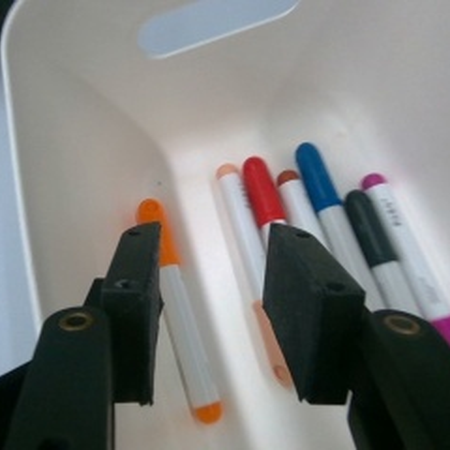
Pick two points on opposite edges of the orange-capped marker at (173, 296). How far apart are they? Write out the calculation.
Real size ≈ 13.3 cm
Opposite edges: (146, 199), (210, 423)
Size in the image = √((210 - 146)² + (423 - 199)²) = 233 px
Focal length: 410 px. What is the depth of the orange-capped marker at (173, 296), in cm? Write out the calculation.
Depth = focal length · real size / size in the image = 410 · 13.3 / 233 = 23.4 cm
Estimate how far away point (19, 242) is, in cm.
28.4
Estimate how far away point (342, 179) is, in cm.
25.4
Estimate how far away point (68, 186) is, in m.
0.165
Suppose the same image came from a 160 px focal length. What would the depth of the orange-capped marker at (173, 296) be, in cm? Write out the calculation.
Depth = focal length · real size / size in the image = 160 · 13.3 / 233 = 9.1 cm
